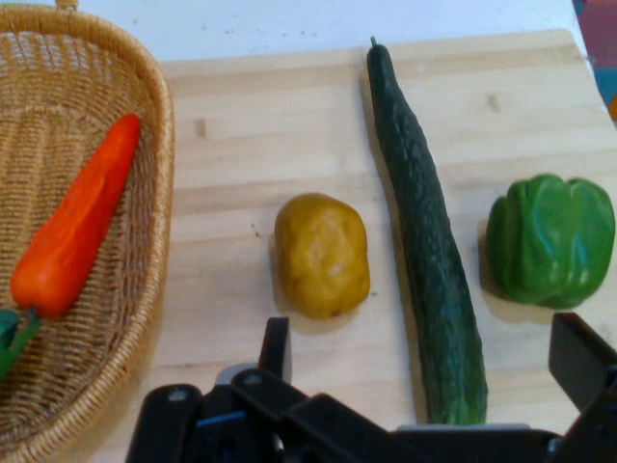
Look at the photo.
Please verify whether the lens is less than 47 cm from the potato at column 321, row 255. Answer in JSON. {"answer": true}
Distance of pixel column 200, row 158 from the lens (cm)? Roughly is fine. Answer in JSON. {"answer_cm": 47}
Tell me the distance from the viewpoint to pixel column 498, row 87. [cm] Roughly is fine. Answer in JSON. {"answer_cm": 51}
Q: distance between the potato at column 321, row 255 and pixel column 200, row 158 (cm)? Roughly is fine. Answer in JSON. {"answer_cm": 16}
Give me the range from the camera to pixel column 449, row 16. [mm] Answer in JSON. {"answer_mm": 559}
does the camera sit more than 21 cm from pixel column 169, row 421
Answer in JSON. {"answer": false}
